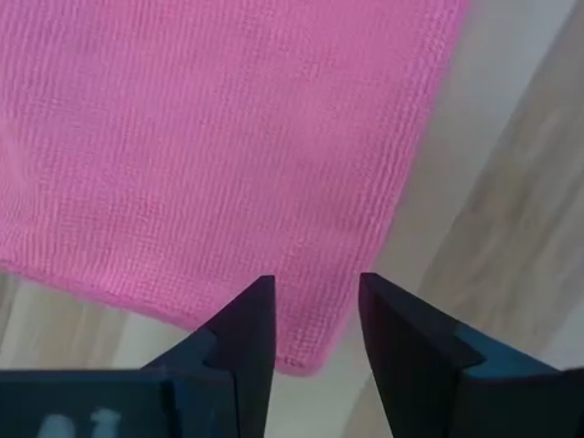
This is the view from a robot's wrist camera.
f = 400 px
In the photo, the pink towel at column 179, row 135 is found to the left of the gripper.
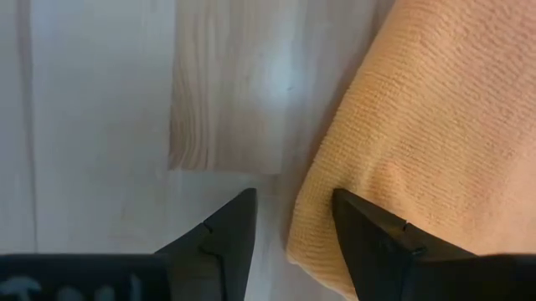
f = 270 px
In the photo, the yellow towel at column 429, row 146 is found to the right of the gripper.
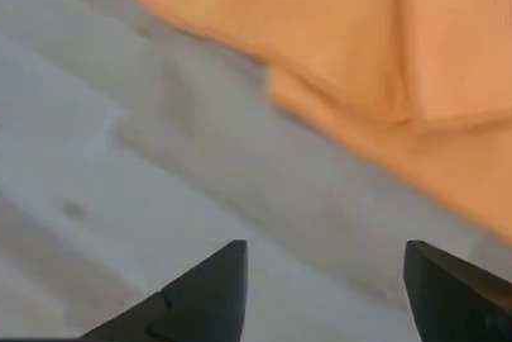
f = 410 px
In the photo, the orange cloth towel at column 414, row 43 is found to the right of the gripper.
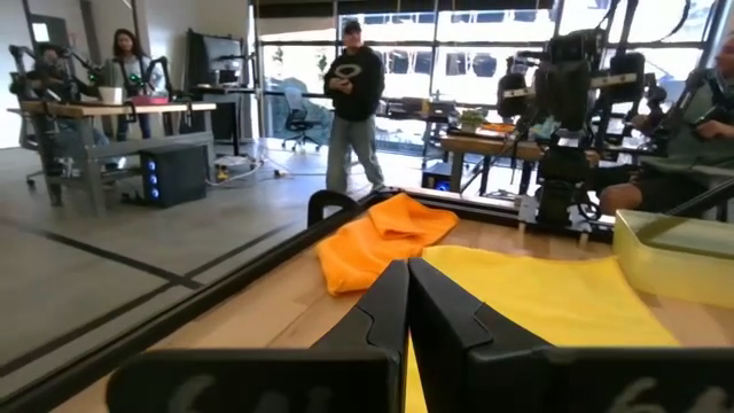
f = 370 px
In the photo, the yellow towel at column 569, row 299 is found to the right of the gripper.
